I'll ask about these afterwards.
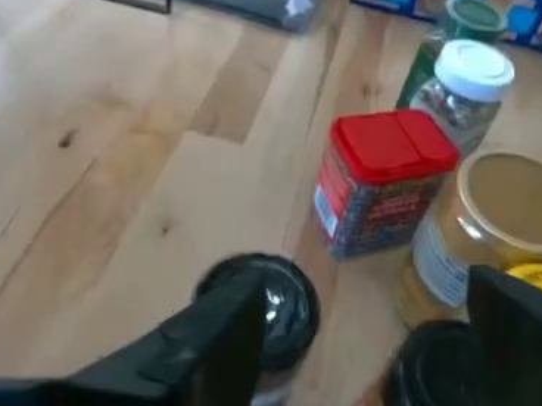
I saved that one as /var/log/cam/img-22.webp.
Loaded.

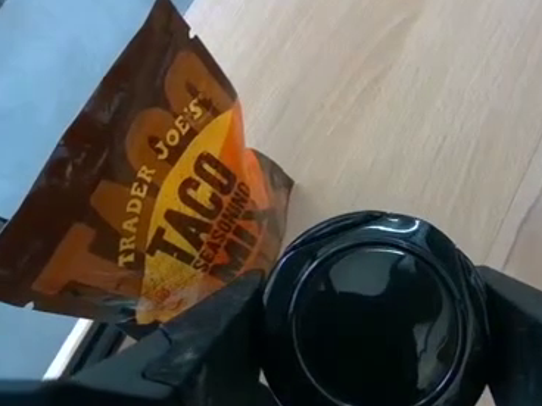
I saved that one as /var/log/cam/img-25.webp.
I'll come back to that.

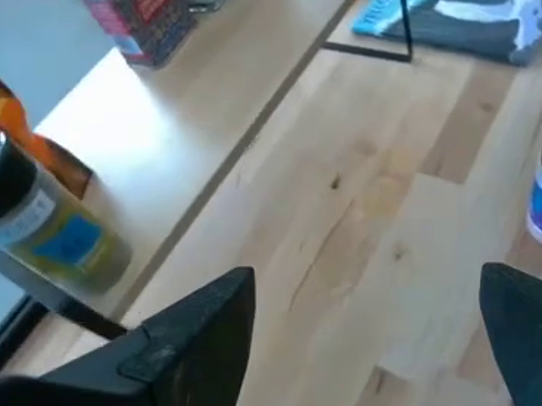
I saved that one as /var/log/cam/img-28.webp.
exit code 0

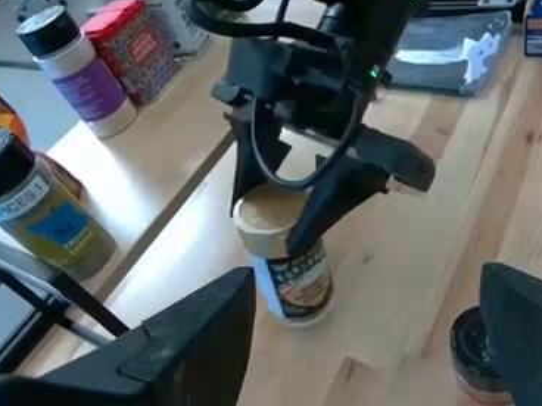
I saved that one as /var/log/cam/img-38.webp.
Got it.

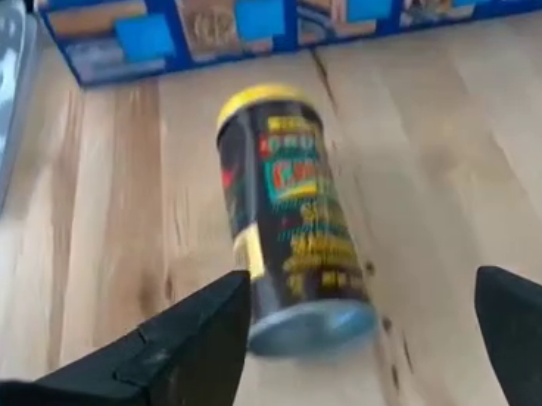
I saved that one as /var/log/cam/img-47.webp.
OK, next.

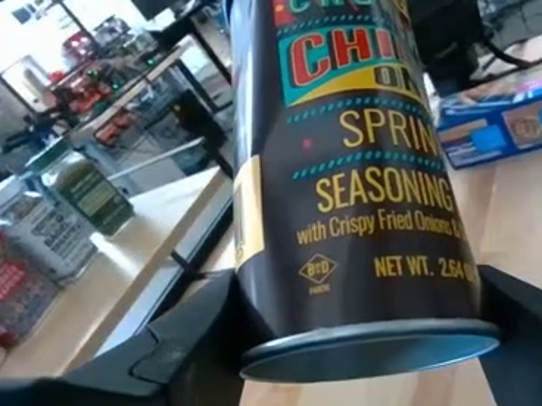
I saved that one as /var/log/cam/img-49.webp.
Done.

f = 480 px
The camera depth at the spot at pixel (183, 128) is 160.5 inches.
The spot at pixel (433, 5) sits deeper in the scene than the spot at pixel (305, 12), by 14.4 inches.
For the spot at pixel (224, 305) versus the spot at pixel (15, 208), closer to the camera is the spot at pixel (224, 305).
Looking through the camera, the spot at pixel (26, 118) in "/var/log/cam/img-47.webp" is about 11.4 inches away.
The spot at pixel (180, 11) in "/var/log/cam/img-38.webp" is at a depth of 18.7 inches.
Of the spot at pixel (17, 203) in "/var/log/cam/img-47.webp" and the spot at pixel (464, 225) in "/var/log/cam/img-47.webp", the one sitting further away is the spot at pixel (17, 203) in "/var/log/cam/img-47.webp".
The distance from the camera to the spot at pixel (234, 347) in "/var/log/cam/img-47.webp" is 3.6 inches.
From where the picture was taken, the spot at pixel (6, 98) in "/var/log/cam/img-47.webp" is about 11.2 inches away.
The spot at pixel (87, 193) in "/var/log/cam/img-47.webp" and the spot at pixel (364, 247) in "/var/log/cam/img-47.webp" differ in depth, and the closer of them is the spot at pixel (364, 247) in "/var/log/cam/img-47.webp".
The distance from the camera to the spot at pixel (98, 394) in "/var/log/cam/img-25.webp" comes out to 1.8 inches.
